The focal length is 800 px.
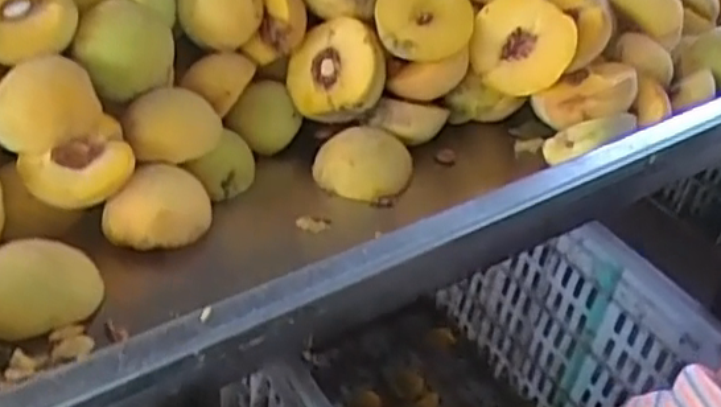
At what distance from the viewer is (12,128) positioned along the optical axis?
1.527 feet

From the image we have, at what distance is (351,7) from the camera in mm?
560

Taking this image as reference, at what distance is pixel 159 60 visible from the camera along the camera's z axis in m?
0.52

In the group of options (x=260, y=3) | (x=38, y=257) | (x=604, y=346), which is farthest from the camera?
(x=604, y=346)

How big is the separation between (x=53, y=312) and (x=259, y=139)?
20.7cm

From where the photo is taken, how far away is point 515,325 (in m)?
0.86

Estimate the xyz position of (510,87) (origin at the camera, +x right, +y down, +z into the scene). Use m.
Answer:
(0.108, -0.083, 0.576)

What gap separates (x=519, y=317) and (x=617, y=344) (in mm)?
122

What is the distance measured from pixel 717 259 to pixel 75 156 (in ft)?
2.91

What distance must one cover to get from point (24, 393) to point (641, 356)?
56.1 cm

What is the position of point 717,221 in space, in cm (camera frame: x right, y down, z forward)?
(47.1, 2.3, 106.2)

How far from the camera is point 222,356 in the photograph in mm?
368

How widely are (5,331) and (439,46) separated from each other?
330 mm

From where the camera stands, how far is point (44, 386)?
0.33m

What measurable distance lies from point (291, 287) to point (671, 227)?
77.5 cm

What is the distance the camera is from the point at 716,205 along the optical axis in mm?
1038

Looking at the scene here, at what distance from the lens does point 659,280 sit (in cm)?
68.5

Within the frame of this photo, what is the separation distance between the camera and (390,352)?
3.036 ft

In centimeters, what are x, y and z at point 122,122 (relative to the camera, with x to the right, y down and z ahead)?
(-14.6, -5.0, 49.1)

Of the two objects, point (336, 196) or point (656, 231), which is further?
point (656, 231)

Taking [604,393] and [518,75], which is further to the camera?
[604,393]

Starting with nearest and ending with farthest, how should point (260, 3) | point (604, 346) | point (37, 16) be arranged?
point (37, 16), point (260, 3), point (604, 346)

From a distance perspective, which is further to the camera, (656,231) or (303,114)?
(656,231)
